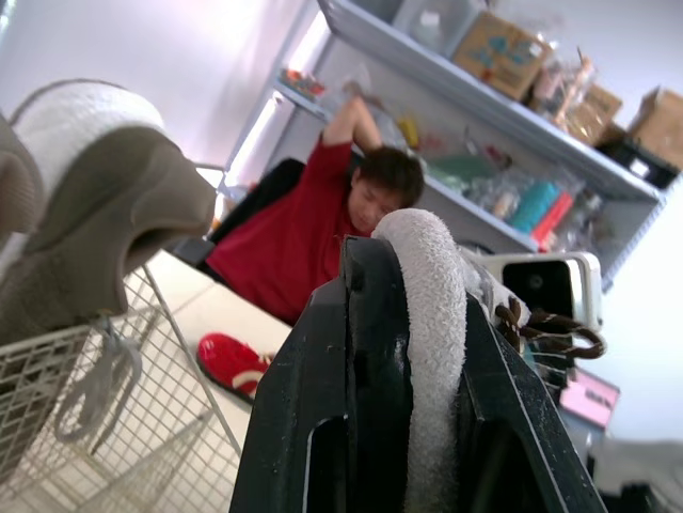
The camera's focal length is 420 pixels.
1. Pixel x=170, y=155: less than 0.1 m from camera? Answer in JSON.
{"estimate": false}
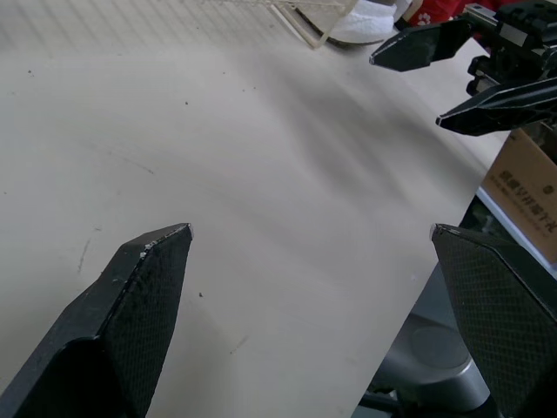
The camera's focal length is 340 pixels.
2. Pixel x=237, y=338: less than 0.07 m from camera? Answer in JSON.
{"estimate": false}
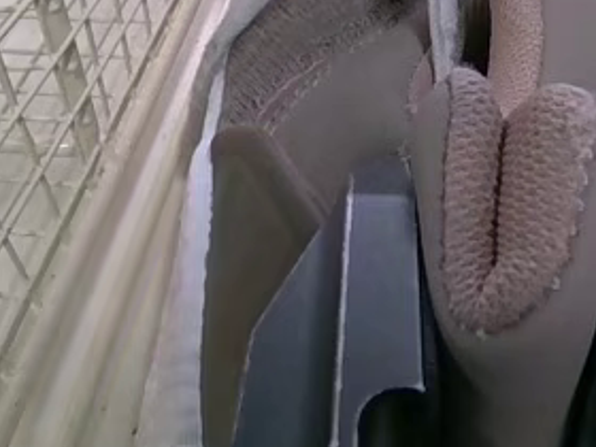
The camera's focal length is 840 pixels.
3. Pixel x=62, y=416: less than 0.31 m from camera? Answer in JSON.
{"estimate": true}
